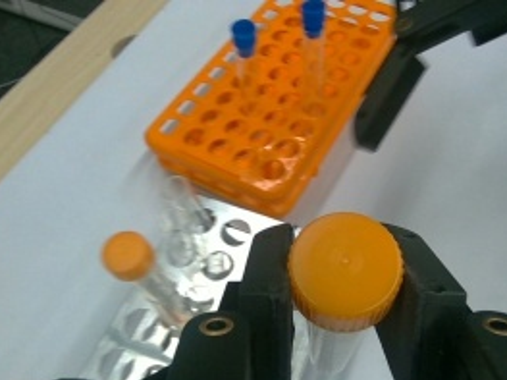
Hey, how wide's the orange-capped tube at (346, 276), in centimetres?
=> 2.2
